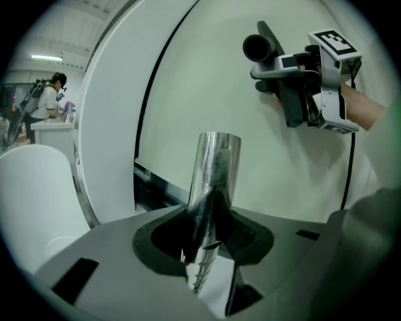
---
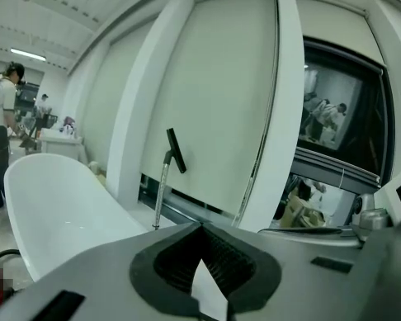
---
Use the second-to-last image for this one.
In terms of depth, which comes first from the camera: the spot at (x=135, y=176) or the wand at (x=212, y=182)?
the wand at (x=212, y=182)
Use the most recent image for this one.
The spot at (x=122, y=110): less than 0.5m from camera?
no
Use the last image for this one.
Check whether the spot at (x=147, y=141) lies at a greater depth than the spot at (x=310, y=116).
yes
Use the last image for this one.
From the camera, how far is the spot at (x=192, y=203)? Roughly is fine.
1.02m
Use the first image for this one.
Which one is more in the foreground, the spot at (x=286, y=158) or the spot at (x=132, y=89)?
the spot at (x=286, y=158)
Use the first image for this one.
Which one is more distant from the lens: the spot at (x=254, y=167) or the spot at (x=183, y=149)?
the spot at (x=183, y=149)
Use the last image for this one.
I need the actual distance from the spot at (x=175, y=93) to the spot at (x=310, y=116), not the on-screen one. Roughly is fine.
0.89m
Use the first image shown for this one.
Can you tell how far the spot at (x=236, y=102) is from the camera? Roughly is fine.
0.17m
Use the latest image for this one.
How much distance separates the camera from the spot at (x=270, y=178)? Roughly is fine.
0.38m
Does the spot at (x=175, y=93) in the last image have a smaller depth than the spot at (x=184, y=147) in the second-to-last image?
no
